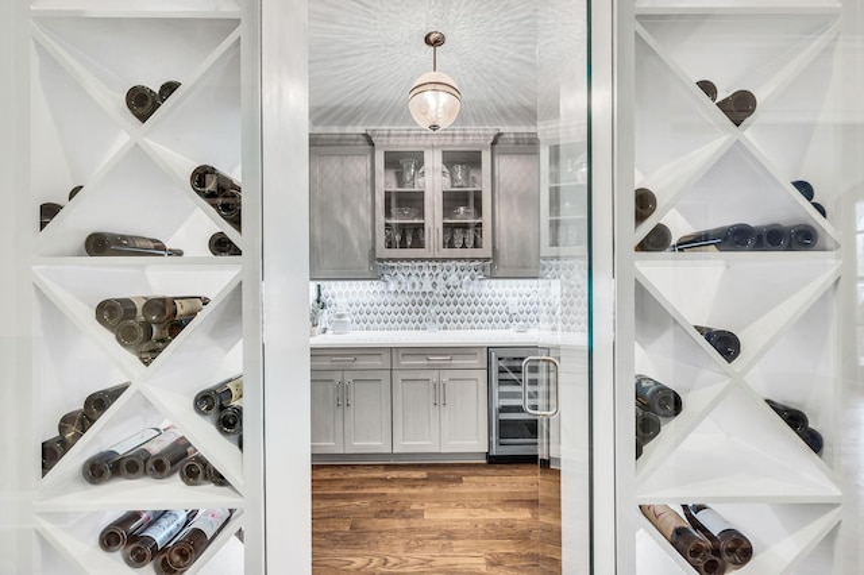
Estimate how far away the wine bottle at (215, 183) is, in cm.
78.0
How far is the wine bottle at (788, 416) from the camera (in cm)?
59.9
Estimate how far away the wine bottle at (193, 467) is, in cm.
79.2
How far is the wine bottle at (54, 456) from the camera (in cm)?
71.3
